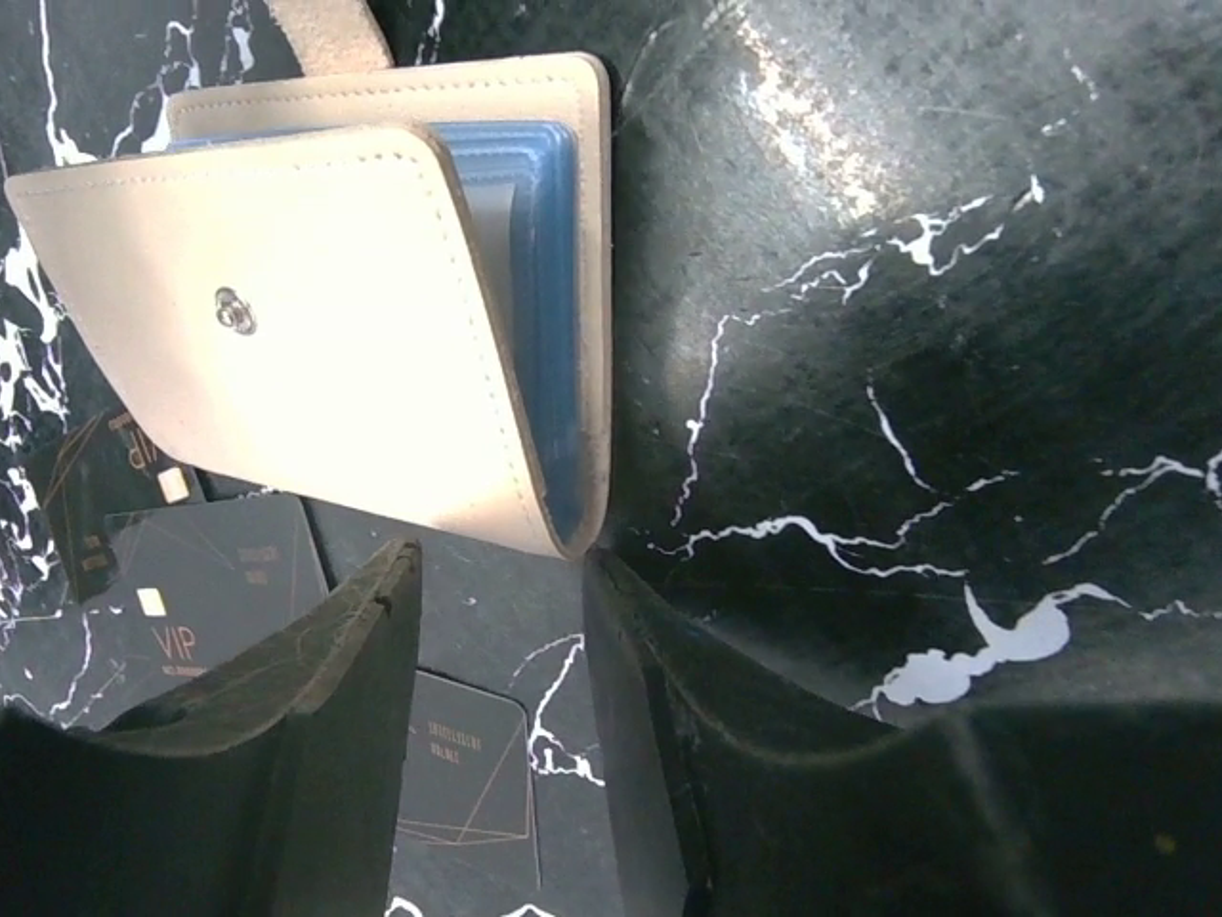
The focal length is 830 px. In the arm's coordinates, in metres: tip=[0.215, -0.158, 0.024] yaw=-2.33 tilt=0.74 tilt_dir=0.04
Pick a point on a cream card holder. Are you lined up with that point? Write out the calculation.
Cream card holder: at (287, 277)
Where the gripper would land if it went straight down: (534, 538)
Error right in the picture ≈ -0.025 m
Error up in the picture ≈ 0.052 m
Picture right, in the arm's axes = (cos(yaw), sin(yaw)) = (cos(-2.33), sin(-2.33)) = (-0.688, -0.725)
Picture up, in the arm's axes = (-sin(yaw), cos(yaw)) = (0.725, -0.688)
Move = error right × picture right + error up × picture up = -0.025 × (-0.688, -0.725) + 0.052 × (0.725, -0.688) = (0.055, -0.018) m
Target = tip + move = (0.215, -0.158) + (0.055, -0.018) = (0.270, -0.176) m
Length of the move = √(0.055² + (-0.018)²) = 0.058 m
Lined up (within 0.02 m)? 0.058 ≥ 0.02, so no
